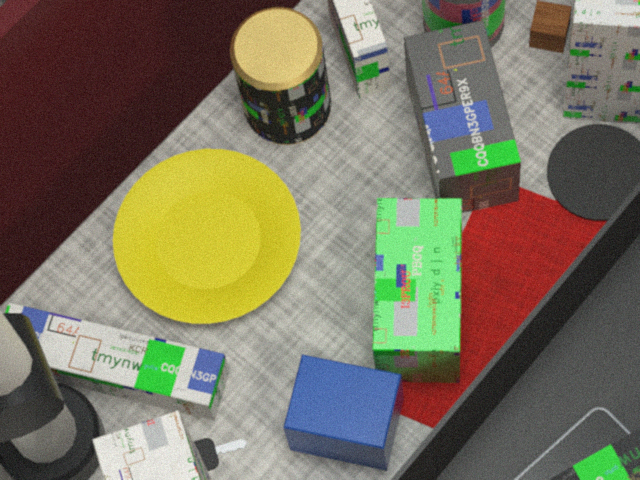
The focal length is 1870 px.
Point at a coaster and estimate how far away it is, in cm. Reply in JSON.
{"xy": [594, 170], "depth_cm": 153.5}
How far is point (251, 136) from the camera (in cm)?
157.5
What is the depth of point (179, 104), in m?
1.78
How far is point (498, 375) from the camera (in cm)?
139.6
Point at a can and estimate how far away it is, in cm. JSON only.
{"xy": [281, 75], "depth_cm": 147.1}
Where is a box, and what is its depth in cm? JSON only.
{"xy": [418, 289], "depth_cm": 142.7}
